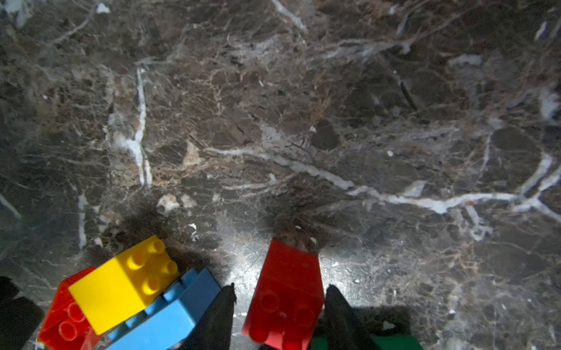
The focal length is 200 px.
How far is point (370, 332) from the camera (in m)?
0.128
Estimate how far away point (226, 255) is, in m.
0.134
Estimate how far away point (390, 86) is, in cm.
11.0
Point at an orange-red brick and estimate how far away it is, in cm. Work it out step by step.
Location: (288, 288)
Edge pixels: (255, 287), (322, 309)
Apparent span = √((322 − 255)² + (309 − 287)²) = 71 px
Real span ≈ 3.2 cm
Depth = focal length × real span / apparent span = 200 × 3.2 / 71 = 9.0 cm
